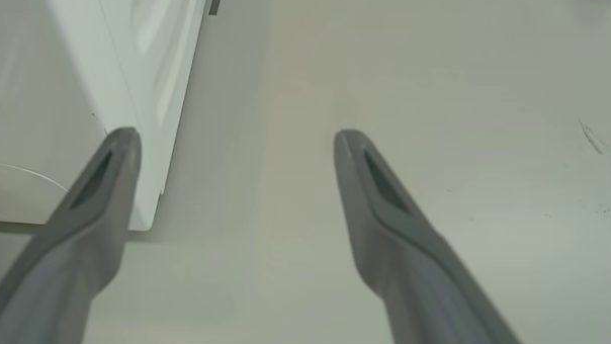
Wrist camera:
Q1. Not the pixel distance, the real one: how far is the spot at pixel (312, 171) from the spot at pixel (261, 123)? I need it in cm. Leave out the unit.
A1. 9.0

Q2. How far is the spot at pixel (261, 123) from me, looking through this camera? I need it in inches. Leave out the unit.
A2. 23.7

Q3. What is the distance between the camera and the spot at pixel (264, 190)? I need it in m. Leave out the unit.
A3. 0.546

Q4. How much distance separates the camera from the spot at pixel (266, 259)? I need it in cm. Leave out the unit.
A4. 50.0

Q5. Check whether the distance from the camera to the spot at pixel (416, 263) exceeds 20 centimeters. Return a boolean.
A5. false

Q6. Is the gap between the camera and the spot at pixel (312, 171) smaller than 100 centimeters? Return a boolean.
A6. true

